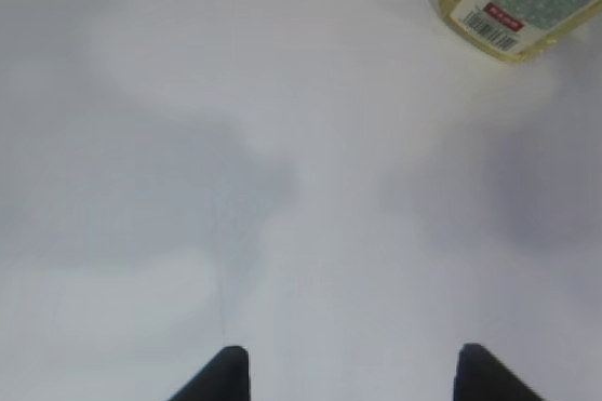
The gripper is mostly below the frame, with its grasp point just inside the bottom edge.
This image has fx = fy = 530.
Query: Please say if the bottle at pixel column 511, row 29 is on the left or right of the tool.
Result: Right
Query: how far do the fingers have to go forward to get to the bottle at pixel column 511, row 29
Result: 15.5 cm
